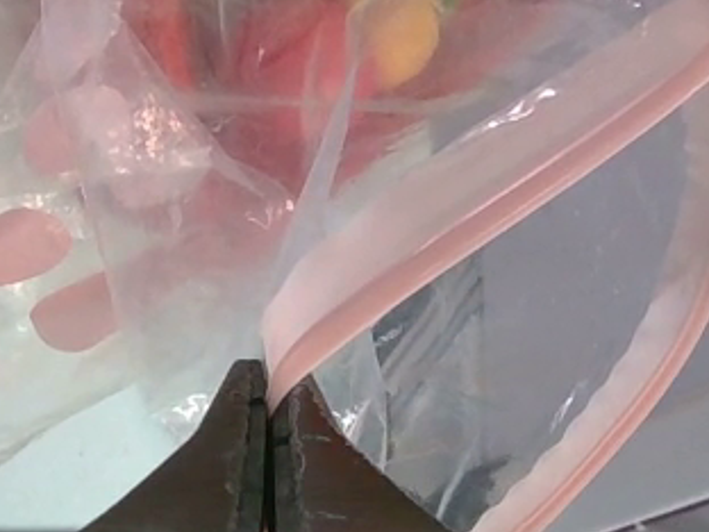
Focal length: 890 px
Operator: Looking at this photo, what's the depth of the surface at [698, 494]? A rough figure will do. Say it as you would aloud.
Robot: Forty-eight centimetres.
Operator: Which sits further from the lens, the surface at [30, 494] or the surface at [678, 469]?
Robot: The surface at [678, 469].
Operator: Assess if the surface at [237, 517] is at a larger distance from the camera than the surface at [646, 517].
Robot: No.
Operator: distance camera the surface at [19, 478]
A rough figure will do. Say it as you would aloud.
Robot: Thirty-five centimetres.
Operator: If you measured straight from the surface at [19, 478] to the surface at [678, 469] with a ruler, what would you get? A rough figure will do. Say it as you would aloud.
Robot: Thirty-four centimetres.
